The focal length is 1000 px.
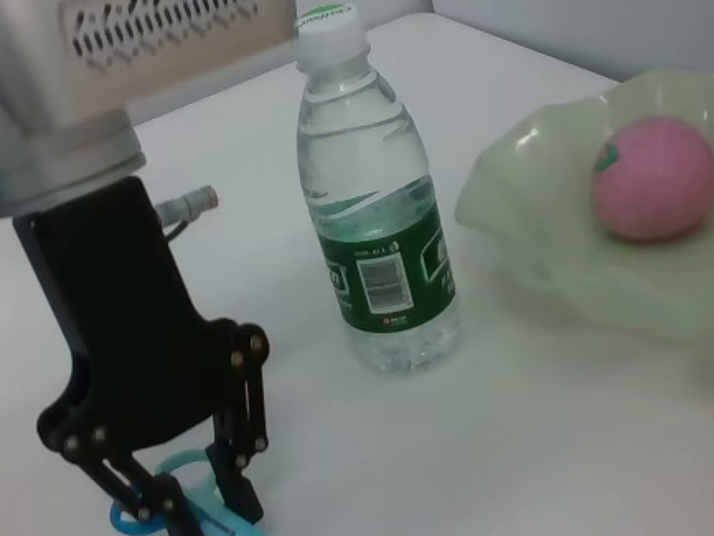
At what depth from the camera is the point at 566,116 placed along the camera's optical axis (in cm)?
57.9

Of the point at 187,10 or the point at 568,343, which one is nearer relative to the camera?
the point at 187,10

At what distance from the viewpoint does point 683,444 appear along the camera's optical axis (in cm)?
41.7

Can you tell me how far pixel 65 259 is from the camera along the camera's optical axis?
31.9cm

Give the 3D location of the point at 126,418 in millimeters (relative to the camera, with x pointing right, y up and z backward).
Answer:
(-80, -52, -343)

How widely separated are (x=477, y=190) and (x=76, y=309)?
0.262 meters

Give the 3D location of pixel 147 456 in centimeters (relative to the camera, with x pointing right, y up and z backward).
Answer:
(-10.5, -9.4, -49.7)

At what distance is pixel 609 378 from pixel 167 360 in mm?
216

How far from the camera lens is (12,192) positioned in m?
0.312

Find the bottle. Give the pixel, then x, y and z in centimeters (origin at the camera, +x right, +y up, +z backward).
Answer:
(378,215), at (1.0, 2.4, -44.9)

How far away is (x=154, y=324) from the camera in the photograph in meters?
0.341

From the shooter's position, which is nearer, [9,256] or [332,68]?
[332,68]

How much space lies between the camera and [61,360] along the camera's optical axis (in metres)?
0.591

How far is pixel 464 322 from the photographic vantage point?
526 mm

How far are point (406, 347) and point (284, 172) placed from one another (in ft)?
0.930

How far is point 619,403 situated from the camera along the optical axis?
446 millimetres

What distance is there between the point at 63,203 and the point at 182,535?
0.450 feet

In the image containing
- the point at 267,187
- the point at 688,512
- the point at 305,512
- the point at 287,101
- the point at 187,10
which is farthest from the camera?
the point at 287,101
